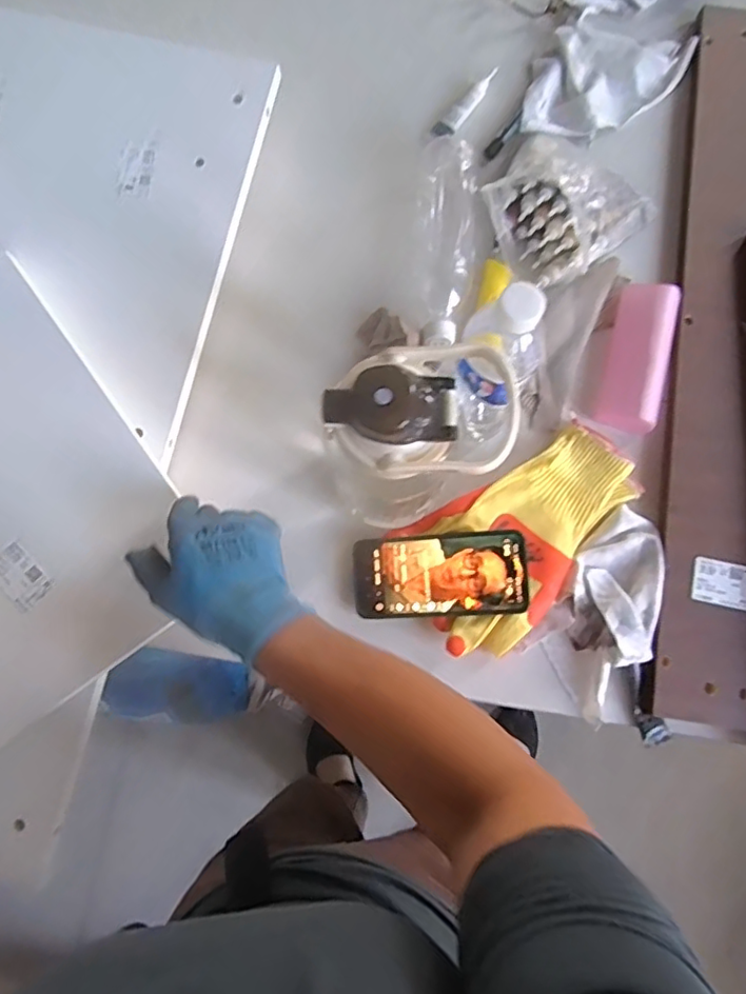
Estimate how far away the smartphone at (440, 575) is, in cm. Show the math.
Opposite edges: (353, 580), (528, 572)
True size parallel to the image plane ≈ 16.2 cm
Apparent size = √((528 - 353)² + (580 - 572)²) = 175 px
Focal length ≈ 620 px
Depth = focal length · true size / apparent size = 620 · 16.2 / 175 = 57.4 cm
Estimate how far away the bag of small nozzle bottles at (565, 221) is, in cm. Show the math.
Opposite edges: (609, 170), (514, 276)
True size parallel to the image plane ≈ 14.3 cm
Apparent size = √((609 - 514)² + (276 - 170)²) = 142 px
Depth = focal length · true size / apparent size = 620 · 14.3 / 142 = 62.4 cm
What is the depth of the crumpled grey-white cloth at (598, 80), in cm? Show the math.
Opposite edges: (531, 70), (687, 70)
True size parallel to the image plane ≈ 17.7 cm
Apparent size = 687 - 531 = 156 px
Depth = focal length · true size / apparent size = 620 · 17.7 / 156 = 70.3 cm
